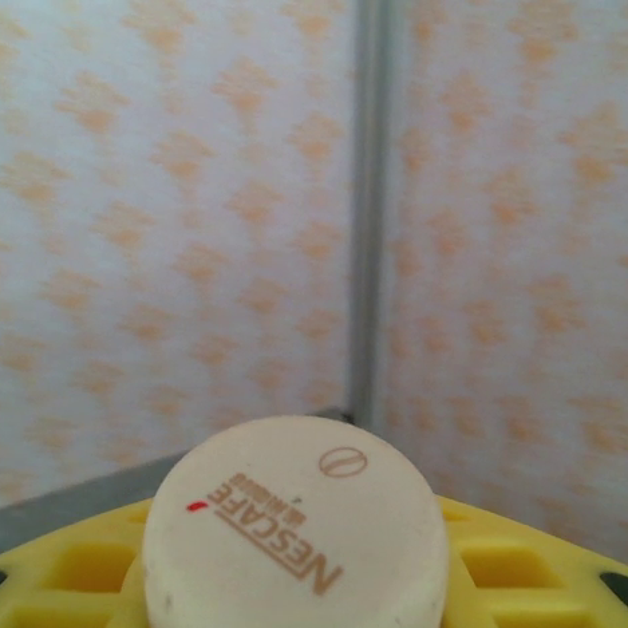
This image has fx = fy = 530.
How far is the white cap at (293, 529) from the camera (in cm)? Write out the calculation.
Actual span ≈ 3.5 cm
Edges: (146, 529), (443, 529)
Span in pixels = 443 - 146 = 297 px
Distance from the camera = focal length × actual span / span in pixels = 530 × 3.5 / 297 = 6.2 cm
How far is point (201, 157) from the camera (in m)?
0.54
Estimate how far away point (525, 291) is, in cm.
42.5
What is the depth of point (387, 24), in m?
0.50
